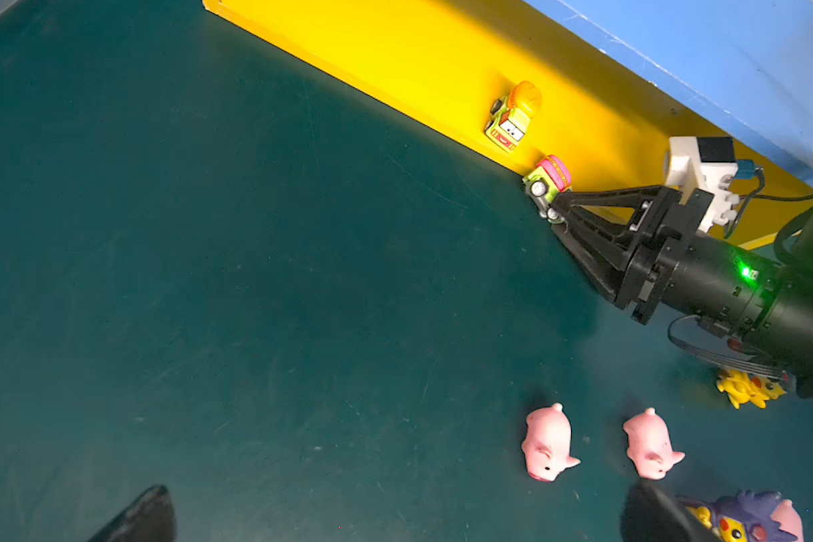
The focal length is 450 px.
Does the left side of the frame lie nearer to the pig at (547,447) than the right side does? No
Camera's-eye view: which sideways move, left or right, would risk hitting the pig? Right
